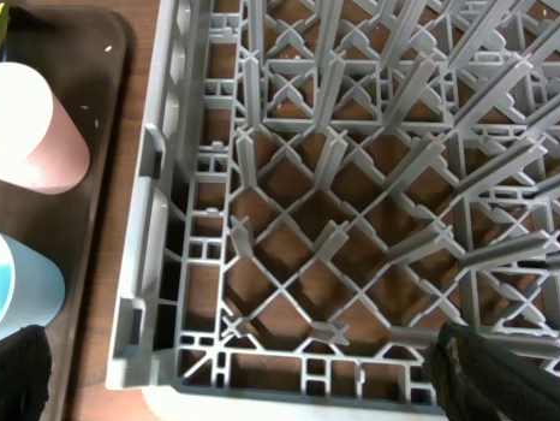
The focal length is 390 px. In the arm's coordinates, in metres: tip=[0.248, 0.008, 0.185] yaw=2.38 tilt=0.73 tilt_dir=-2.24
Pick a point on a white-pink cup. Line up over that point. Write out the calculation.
White-pink cup: pixel (10, 134)
Going straight down, the gripper lands at: (256, 344)
Gap right in the image ≈ -0.169 m
Gap up in the image ≈ 0.138 m
Image right, in the arm's axes = (cos(yaw), sin(yaw)) = (cos(2.38), sin(2.38)) = (-0.724, 0.690)
Image up, in the arm's axes = (-sin(yaw), cos(yaw)) = (-0.690, -0.724)
Move = gap right * image right + gap up * image up = -0.169 * (-0.724, 0.690) + 0.138 * (-0.690, -0.724) = (0.027, -0.217) m
Goal = tip + move = (0.248, 0.008) + (0.027, -0.217) = (0.275, -0.209) m
Distance to move = sqrt(0.027^2 + (-0.217)^2) = 0.219 m
Lined up already (within 0.02 m)? 0.219 >= 0.02, so no
